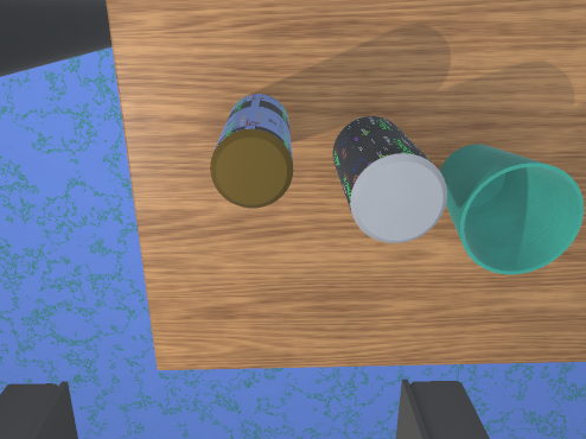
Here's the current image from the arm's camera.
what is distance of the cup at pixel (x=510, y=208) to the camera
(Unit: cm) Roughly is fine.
approx. 44 cm
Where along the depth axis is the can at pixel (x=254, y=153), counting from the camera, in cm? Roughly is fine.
approx. 30 cm
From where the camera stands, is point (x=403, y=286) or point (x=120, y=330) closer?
point (x=403, y=286)
